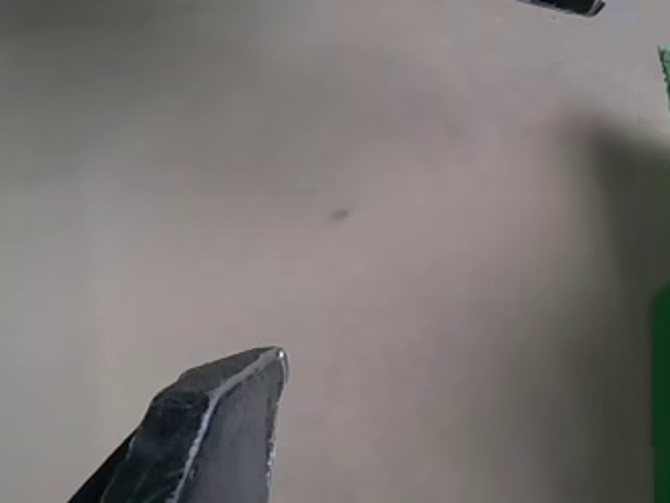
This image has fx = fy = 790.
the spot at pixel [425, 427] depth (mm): 166
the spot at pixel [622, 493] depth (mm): 149
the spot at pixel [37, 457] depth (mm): 162
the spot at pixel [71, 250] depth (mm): 193
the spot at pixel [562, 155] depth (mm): 209
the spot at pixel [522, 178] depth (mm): 207
